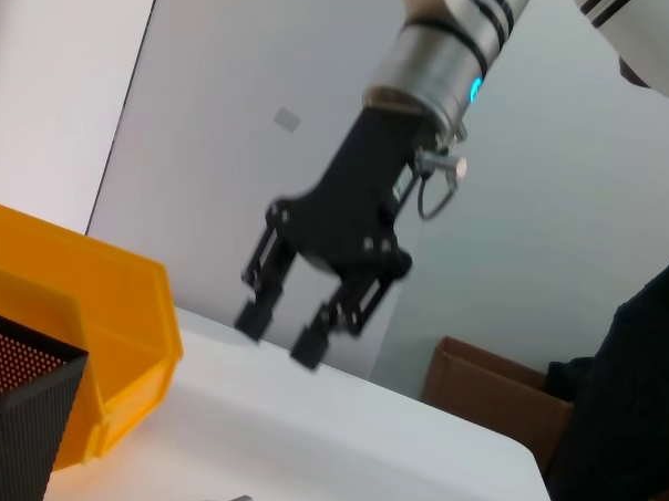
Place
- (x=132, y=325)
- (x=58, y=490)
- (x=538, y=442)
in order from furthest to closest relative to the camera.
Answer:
(x=538, y=442), (x=132, y=325), (x=58, y=490)

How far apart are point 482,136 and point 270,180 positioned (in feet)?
5.801

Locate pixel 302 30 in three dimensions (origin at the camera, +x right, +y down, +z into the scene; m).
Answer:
(-0.037, -0.259, 0.798)

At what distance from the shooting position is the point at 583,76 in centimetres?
239.1

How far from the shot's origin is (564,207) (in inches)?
97.05

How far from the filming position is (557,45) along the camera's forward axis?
238.6 centimetres

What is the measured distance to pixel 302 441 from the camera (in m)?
0.564

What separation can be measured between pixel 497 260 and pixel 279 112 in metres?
1.841

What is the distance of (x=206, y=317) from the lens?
0.846 m

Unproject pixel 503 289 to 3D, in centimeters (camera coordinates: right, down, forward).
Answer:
(62.7, 14.4, 252.6)

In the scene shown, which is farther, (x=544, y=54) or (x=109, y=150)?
(x=544, y=54)

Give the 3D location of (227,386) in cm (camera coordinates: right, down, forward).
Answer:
(-9.9, 12.6, 62.1)

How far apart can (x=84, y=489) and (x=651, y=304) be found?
3.184 ft

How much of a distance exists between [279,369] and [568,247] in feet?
6.558

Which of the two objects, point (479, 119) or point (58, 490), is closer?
point (58, 490)

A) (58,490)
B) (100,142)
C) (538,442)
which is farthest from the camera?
(538,442)

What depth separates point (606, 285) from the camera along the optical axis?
8.188ft

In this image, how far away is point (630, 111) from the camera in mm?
2396

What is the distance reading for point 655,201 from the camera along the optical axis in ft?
7.987

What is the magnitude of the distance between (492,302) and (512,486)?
1.955m

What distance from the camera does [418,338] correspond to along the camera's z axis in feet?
8.444

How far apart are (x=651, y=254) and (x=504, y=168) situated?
61.0 cm

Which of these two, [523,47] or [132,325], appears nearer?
[132,325]
